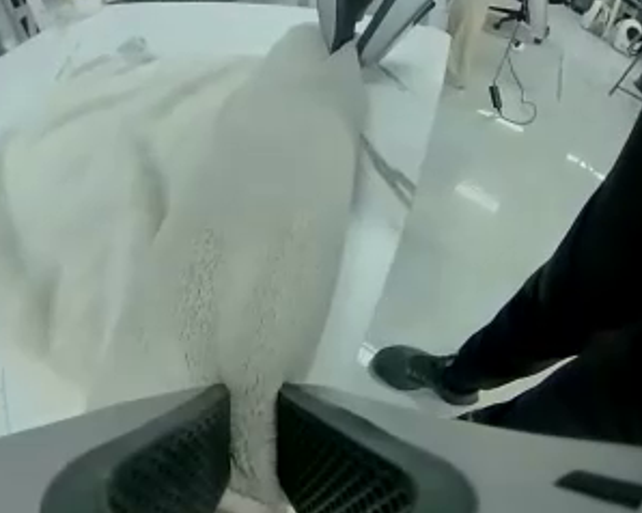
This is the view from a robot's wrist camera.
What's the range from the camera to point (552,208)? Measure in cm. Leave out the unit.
131
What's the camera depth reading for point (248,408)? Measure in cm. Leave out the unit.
11
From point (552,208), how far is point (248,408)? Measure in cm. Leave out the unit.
160
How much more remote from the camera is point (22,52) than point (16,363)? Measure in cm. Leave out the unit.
22
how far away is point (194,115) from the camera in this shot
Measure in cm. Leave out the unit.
23
